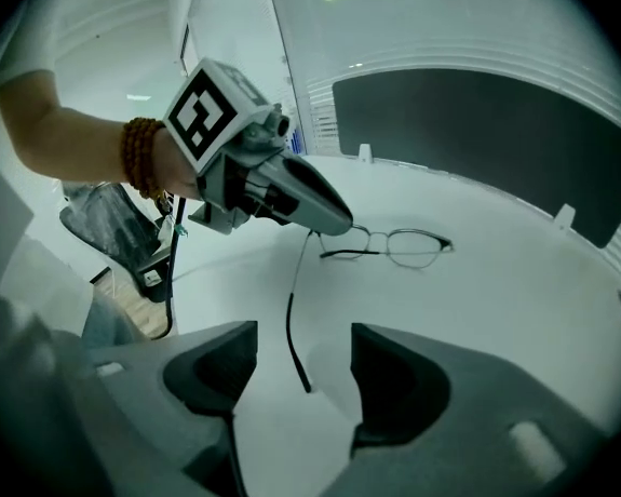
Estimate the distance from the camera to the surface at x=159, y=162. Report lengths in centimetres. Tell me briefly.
Close to 11.6 centimeters.
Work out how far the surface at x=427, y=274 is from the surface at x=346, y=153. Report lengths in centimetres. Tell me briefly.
That's roughly 49.5 centimeters.
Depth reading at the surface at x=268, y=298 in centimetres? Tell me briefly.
Roughly 18.2 centimeters from the viewpoint.
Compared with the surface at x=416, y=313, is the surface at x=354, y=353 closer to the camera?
yep
